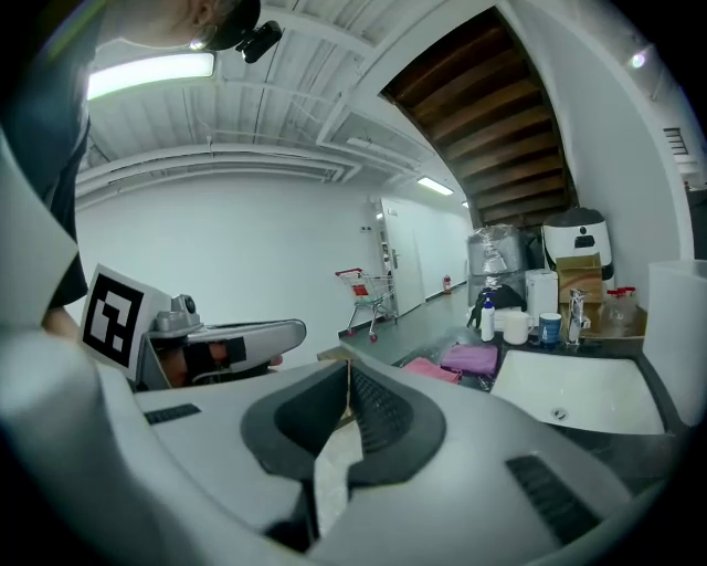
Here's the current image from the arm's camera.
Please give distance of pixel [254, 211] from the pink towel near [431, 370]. 6.9 feet
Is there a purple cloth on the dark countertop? Yes, a purple cloth is lying on the countertop.
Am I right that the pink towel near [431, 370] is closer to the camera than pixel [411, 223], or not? yep
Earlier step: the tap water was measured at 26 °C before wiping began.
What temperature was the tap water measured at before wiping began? 26 °C
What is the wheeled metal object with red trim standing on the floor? It is a shopping cart.
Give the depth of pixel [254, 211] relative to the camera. 5.5 feet
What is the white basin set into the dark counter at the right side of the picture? A sink
